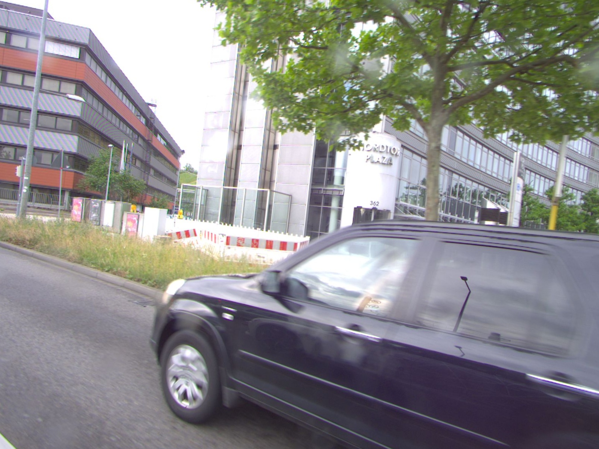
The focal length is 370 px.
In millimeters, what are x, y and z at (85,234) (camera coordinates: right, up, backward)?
(-6040, -282, -10917)

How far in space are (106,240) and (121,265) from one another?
10.2 feet

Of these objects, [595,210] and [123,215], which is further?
[595,210]

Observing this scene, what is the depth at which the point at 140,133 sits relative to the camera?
68542 mm

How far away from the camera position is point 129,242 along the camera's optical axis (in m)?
10.8

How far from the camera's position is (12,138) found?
42791mm

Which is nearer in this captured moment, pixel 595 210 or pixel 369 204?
pixel 369 204

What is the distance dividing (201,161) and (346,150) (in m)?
21.2

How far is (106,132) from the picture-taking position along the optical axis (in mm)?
52401

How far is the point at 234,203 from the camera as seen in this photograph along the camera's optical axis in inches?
1064

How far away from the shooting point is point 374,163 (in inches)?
797

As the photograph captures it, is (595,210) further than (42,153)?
No

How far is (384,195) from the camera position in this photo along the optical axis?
20346 mm

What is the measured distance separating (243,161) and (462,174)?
18.3m

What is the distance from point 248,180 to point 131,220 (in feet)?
39.4

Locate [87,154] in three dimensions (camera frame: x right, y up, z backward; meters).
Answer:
(-25.58, 8.10, -46.86)

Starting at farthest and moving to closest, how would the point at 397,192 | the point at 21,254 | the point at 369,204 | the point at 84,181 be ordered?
the point at 84,181 → the point at 397,192 → the point at 369,204 → the point at 21,254

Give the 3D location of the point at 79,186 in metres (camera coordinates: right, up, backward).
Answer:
(-24.87, 4.18, -43.96)

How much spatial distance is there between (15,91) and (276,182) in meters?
37.0

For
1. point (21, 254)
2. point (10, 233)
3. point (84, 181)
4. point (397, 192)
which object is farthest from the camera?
point (84, 181)

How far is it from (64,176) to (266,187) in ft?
101

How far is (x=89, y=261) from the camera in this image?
8.90 metres

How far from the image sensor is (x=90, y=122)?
4707cm
